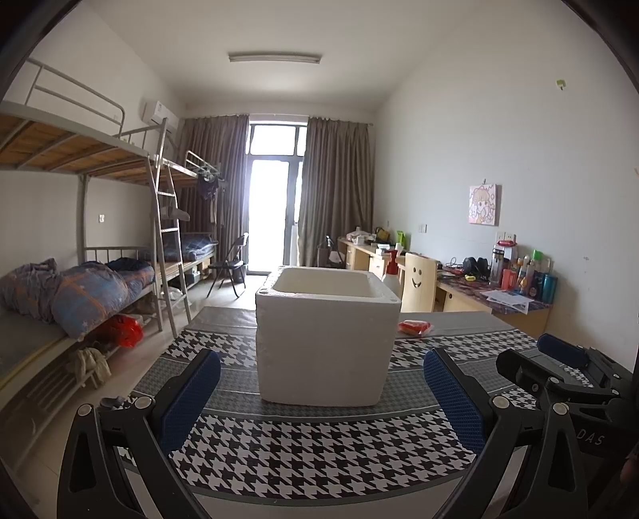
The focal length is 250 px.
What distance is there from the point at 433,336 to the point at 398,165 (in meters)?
2.92

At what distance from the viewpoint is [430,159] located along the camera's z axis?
2.13 metres

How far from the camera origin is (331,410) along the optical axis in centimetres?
30.4

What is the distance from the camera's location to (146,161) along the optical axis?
1344mm

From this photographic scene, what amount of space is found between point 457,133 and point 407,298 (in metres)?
1.53

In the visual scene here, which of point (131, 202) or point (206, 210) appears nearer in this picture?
point (131, 202)

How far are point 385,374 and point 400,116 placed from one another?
344.4 centimetres

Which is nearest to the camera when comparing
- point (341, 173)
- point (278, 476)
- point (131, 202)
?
point (278, 476)

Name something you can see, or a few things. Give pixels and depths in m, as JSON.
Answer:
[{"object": "houndstooth-patterned tablecloth", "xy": [312, 447], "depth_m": 0.235}]

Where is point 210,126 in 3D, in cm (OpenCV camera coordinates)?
(-185.6, -253.5, 324.4)

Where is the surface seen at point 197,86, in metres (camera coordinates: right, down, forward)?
(-1.910, -2.956, 2.569)

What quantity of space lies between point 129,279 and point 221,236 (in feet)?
7.97

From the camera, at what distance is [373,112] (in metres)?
3.58

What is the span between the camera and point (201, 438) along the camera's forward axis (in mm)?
221

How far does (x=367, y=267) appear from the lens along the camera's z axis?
2823 millimetres

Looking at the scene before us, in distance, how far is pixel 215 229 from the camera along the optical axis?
3.51m

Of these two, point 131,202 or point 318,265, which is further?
point 318,265

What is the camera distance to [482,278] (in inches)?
51.05
